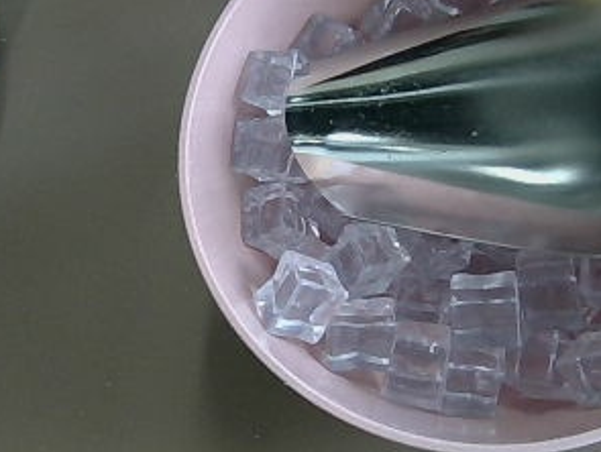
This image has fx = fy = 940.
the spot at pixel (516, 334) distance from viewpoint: 323 mm
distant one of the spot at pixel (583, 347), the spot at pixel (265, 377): the spot at pixel (265, 377)
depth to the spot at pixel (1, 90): 441 mm
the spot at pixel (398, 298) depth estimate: 333 mm
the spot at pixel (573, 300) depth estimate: 319 mm
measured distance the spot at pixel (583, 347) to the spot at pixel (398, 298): 65 mm
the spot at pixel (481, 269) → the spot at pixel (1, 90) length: 244 mm
